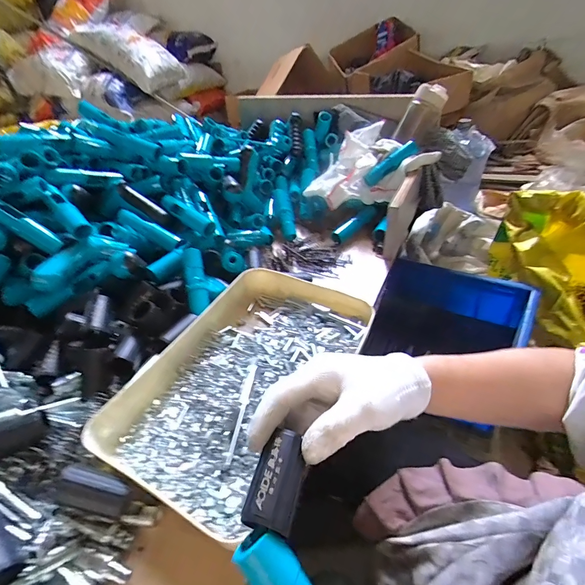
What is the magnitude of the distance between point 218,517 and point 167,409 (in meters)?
0.161

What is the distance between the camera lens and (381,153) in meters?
0.688

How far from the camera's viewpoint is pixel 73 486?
0.971 ft

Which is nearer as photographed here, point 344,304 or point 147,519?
point 147,519

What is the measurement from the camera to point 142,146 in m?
0.622

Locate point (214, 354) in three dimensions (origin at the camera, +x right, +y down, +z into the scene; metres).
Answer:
(-0.111, 0.088, 0.476)

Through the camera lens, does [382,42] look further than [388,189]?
Yes

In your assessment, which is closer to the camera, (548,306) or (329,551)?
(548,306)

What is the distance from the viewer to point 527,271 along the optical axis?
0.690m

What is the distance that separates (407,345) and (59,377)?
0.725 metres

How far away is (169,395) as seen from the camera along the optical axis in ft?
1.407

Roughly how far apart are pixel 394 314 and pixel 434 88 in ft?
1.655

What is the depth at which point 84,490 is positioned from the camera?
0.979 feet

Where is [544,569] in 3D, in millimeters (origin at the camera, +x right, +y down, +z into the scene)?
(181, 199, 241)

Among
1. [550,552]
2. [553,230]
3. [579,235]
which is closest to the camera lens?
[550,552]

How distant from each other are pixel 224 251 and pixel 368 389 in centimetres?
42.4

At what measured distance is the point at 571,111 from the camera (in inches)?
66.06

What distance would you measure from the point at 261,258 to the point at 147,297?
0.245 meters

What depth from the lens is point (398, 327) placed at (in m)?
0.848

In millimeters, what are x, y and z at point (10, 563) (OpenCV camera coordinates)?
(-231, 222, 274)

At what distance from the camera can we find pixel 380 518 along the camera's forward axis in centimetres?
46.8

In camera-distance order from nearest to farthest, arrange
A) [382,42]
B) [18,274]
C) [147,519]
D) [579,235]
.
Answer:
[147,519] < [18,274] < [579,235] < [382,42]

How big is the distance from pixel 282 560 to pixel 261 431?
0.076 m
